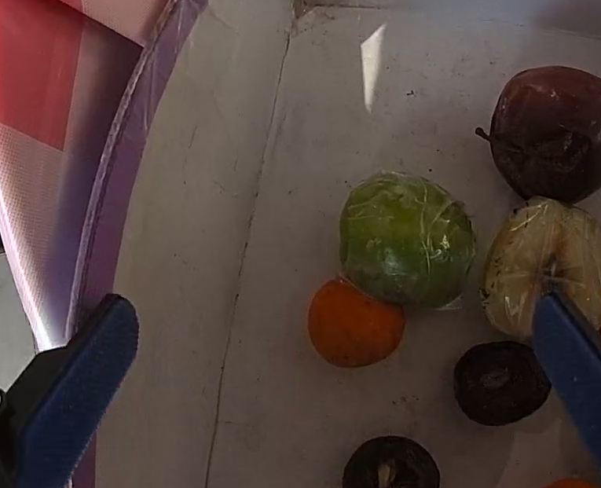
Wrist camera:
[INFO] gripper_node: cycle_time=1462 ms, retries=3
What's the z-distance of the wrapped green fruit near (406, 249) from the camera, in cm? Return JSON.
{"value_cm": 17.7}
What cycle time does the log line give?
1462 ms
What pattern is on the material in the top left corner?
Red and white checks
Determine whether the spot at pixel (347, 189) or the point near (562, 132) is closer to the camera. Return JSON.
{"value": "point near (562, 132)"}
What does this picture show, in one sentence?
It shows a gripper with blue pads over a pale surface with assorted fruit-like objects on it.
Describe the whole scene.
Several fruits, or things that look like fruit, lie on a worn, pale surface, including a green one in clear wrapping, a small orange one and some dark ones. A purple edge and checked material run along the left side. Two blue gripper fingers reach in from the left and right.
